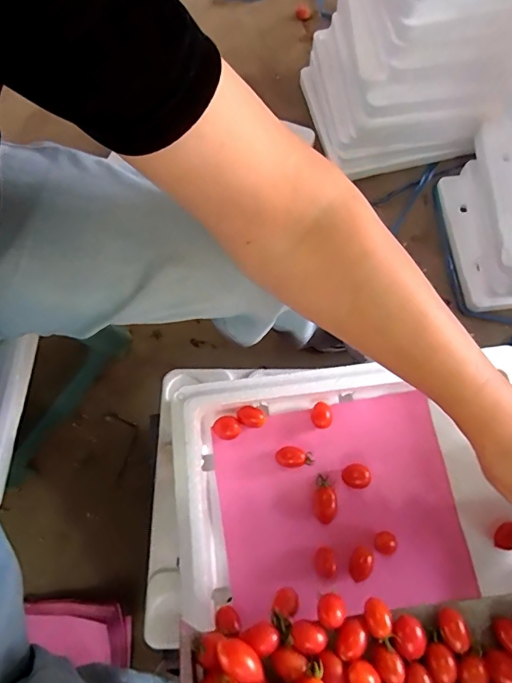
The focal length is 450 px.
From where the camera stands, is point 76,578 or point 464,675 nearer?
point 464,675

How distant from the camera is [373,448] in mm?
459

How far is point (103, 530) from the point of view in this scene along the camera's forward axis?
0.713 m

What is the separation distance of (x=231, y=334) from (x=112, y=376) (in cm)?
35.9

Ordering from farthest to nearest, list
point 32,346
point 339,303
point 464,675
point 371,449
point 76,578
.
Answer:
point 76,578
point 32,346
point 371,449
point 464,675
point 339,303

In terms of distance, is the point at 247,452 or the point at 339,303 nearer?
the point at 339,303

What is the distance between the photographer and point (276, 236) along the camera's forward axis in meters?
0.263

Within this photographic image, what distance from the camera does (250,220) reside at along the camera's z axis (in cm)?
25.3

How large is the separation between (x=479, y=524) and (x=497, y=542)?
0.020m

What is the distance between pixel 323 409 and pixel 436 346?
0.180 m

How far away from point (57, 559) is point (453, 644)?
574mm

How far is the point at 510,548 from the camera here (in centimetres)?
42.4

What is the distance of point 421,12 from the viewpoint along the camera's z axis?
1.789 ft

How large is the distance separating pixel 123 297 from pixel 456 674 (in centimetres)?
37.1

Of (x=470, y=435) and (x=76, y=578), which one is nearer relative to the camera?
(x=470, y=435)

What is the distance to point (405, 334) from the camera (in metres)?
0.295

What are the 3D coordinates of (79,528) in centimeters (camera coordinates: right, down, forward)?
(-26.6, 28.3, 71.6)

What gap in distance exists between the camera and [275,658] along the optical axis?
338 mm

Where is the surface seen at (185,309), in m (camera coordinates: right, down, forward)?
(-0.058, -0.027, 0.375)

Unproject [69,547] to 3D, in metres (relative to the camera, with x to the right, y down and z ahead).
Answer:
(-0.276, 0.306, 0.706)

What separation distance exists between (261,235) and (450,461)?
0.336 meters

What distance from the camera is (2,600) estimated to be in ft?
1.357

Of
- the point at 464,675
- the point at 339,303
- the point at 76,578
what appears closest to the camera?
the point at 339,303
